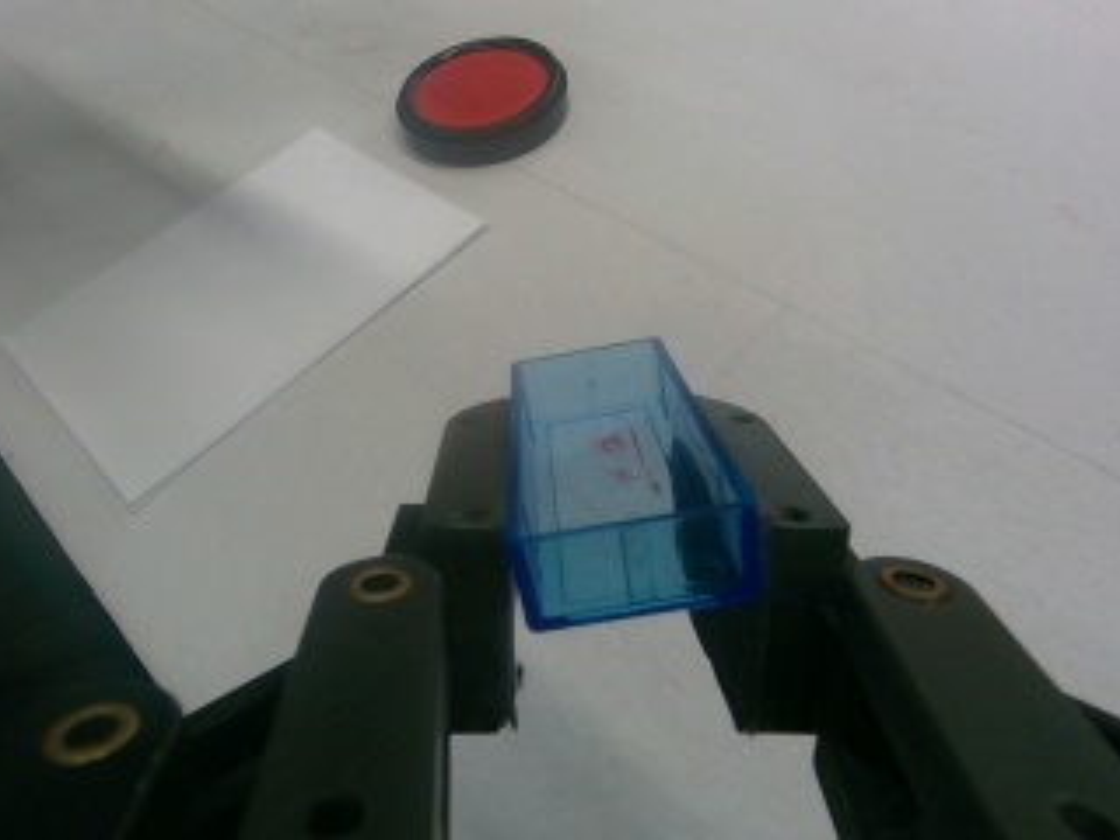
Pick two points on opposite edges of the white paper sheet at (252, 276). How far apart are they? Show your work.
Actual span: about 14.7 cm
Opposite edges: (67, 426), (386, 170)
Span in the image = sqrt((386 - 67)^2 + (426 - 170)^2) = 409 px
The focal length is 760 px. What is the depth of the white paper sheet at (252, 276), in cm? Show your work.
Distance from the camera = focal length * actual span / span in the image = 760 * 14.7 / 409 = 27.3 cm
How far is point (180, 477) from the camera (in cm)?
22.8
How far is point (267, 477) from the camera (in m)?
0.22
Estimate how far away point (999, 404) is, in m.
0.20
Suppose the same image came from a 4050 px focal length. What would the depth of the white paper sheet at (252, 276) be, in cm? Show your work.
Distance from the camera = focal length * actual span / span in the image = 4050 * 14.7 / 409 = 145.6 cm
